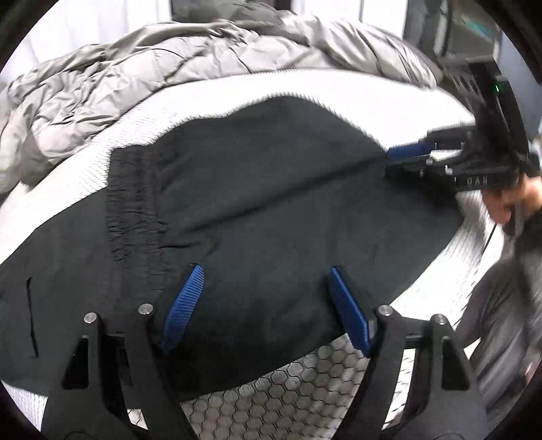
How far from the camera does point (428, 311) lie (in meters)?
0.139

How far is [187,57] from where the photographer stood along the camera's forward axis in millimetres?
435

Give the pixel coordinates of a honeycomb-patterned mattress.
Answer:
(297, 399)

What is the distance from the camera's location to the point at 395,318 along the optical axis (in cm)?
6.6

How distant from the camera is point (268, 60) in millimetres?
478

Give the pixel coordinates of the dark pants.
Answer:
(271, 202)

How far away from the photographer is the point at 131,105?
1.248 feet

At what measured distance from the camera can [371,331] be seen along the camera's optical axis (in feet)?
0.208

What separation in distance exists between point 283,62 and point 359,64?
244 millimetres

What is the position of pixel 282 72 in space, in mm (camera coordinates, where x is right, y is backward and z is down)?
(49, -476, -411)

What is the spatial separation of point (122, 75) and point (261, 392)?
0.717 meters

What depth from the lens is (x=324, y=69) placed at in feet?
1.620

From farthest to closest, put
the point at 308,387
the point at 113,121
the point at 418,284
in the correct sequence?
the point at 113,121
the point at 418,284
the point at 308,387

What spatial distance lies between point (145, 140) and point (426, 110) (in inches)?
31.58

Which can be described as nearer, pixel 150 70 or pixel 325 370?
pixel 325 370

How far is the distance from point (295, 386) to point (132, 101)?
0.607 m

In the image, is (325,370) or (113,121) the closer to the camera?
(325,370)

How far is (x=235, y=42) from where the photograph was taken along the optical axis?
47.0 centimetres

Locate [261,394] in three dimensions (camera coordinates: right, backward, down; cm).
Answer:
(-0.3, -10.7, 12.3)
